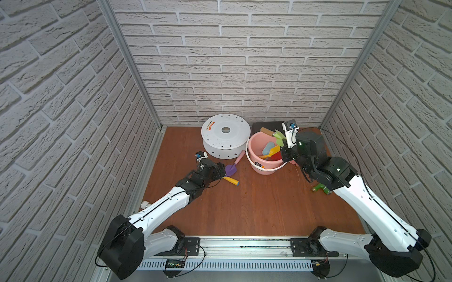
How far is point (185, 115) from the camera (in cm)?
119.3
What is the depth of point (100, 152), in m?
0.707
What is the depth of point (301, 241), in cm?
77.6
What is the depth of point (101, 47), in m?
0.707
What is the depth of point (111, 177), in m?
0.775
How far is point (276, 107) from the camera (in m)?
1.143
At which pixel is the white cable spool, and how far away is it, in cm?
(224, 136), 104.6 cm
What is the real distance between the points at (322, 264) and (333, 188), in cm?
49.6
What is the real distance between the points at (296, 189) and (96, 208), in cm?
93.9
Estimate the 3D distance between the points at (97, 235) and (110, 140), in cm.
39.6
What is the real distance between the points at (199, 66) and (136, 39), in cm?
31.4
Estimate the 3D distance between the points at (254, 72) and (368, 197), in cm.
78.3
